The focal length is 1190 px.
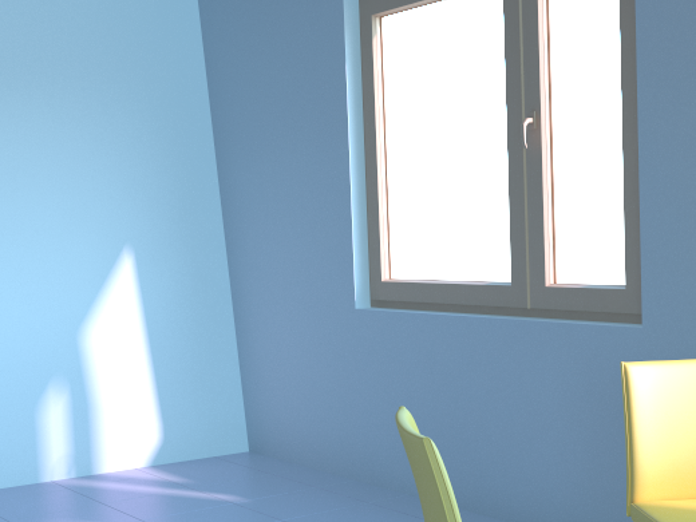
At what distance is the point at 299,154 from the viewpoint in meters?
5.08

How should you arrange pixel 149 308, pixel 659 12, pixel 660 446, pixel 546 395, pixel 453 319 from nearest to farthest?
pixel 660 446
pixel 659 12
pixel 546 395
pixel 453 319
pixel 149 308

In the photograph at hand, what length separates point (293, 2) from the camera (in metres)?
5.05

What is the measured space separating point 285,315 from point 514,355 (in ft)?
4.77

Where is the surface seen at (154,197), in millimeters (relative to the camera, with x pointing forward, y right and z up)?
(5459, -893, 292)

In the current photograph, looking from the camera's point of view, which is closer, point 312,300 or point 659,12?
point 659,12

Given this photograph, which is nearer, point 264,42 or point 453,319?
point 453,319

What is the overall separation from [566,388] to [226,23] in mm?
2575

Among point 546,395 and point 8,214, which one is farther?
point 8,214

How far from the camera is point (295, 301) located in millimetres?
5168

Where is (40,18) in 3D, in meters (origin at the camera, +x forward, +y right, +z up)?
(5.26, -1.36, 1.07)

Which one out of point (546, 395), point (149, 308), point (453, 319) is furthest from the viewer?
point (149, 308)

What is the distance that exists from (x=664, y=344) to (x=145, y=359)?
2.58 metres

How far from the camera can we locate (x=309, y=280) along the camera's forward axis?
5.06m

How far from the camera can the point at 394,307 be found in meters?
4.72

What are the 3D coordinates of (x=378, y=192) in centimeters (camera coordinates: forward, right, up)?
(472, 12, 27)

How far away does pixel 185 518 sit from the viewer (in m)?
4.32

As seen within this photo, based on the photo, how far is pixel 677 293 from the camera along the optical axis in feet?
11.4

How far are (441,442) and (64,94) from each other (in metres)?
2.31

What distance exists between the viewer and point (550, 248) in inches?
158

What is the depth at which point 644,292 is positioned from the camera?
3584mm

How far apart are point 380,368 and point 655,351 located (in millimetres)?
1377

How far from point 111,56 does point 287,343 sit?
5.06 feet
